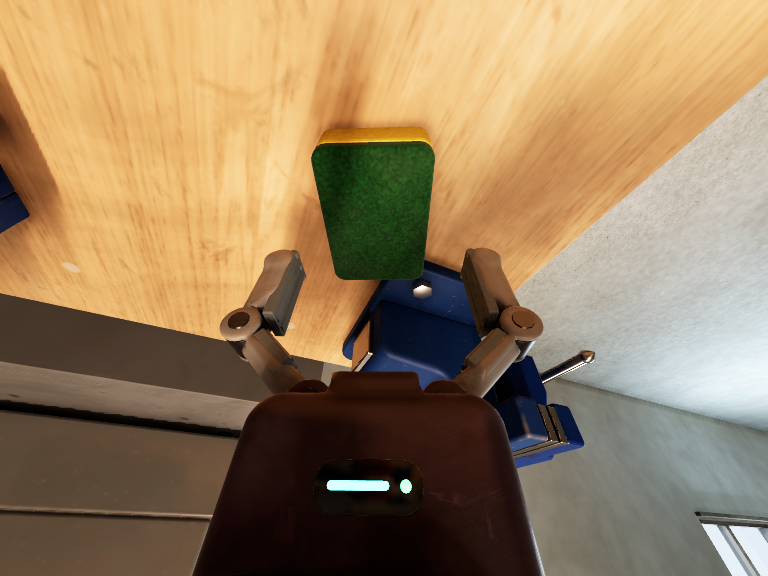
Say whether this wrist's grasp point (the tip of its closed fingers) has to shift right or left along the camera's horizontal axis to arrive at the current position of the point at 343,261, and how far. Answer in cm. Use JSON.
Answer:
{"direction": "left", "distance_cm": 2.8}

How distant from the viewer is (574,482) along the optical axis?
1716 mm

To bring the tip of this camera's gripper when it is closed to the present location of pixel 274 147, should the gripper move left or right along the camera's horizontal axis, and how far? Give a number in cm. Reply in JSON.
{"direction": "left", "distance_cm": 6.6}

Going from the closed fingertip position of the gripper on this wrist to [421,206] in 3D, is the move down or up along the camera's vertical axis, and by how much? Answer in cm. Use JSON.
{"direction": "up", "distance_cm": 3.6}

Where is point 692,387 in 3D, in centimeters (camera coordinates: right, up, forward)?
(274.7, -88.6, 241.8)

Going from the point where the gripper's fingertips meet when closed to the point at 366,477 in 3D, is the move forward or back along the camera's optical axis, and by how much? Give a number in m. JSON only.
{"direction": "back", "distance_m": 0.072}

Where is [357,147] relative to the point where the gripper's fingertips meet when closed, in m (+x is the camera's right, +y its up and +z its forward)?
(-0.012, 0.059, 0.017)

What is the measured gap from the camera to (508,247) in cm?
22.0

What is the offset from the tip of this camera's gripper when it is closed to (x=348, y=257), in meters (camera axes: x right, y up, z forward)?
(-0.024, 0.009, 0.068)

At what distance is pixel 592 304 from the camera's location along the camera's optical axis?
1.616 meters

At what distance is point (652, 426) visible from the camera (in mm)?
2418

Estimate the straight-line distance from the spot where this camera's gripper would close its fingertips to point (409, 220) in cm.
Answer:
5.7

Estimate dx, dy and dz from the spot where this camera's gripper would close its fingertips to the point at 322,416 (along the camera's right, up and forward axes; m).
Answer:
(-0.012, -0.038, -0.064)

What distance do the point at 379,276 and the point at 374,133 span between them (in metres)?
0.092

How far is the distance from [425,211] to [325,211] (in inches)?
2.34

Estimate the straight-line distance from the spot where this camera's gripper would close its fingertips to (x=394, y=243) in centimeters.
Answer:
6.2

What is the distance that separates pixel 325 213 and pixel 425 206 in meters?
0.060

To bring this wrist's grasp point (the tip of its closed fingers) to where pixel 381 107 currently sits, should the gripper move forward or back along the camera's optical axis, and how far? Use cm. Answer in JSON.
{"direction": "forward", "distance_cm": 3.1}

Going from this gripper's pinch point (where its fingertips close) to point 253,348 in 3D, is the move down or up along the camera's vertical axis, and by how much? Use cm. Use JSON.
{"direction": "down", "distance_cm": 3.0}

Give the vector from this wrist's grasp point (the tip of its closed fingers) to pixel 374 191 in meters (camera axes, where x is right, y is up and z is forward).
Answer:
(-0.004, 0.042, 0.033)
